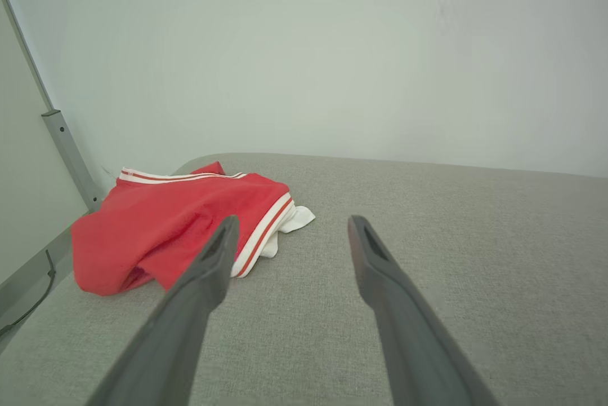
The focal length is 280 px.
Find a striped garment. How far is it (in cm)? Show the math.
Location: (173, 225)
Edge pixels: (72, 236), (310, 211)
Span in the image = sqrt((310 - 72)^2 + (236 - 211)^2) = 239 px
Actual span: about 23.7 cm
Depth = focal length * actual span / span in the image = 280 * 23.7 / 239 = 27.8 cm
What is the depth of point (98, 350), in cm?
21.6
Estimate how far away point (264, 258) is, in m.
0.276
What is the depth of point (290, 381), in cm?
19.4
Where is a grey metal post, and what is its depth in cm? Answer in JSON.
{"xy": [68, 152], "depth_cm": 69.5}
